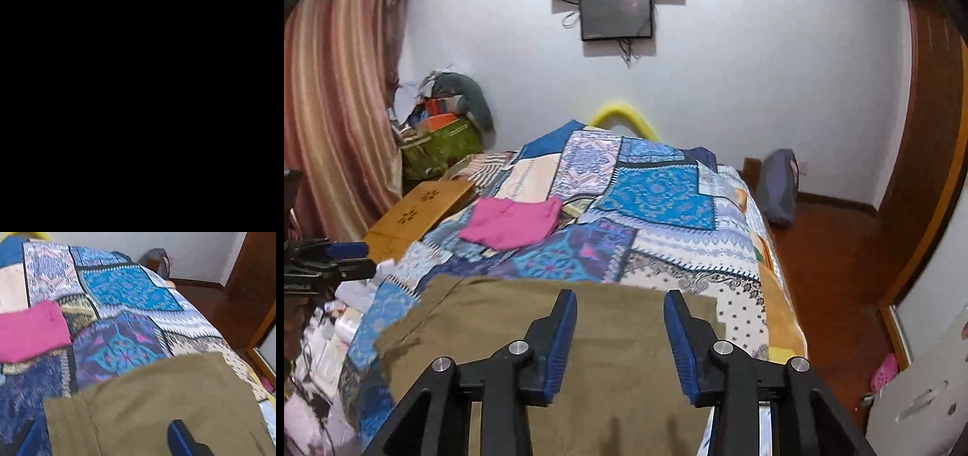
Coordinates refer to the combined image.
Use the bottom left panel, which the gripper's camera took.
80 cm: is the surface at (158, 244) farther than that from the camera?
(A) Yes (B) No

(A) Yes

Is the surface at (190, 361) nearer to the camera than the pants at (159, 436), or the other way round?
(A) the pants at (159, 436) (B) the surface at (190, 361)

(A) the pants at (159, 436)

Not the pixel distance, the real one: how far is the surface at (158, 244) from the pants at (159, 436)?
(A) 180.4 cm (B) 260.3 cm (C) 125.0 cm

(A) 180.4 cm

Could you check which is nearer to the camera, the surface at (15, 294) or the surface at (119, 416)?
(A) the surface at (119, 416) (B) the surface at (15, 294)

(A) the surface at (119, 416)

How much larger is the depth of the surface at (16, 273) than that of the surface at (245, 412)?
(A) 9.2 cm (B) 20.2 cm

(B) 20.2 cm

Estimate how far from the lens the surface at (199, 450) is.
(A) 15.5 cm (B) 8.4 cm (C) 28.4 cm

(B) 8.4 cm

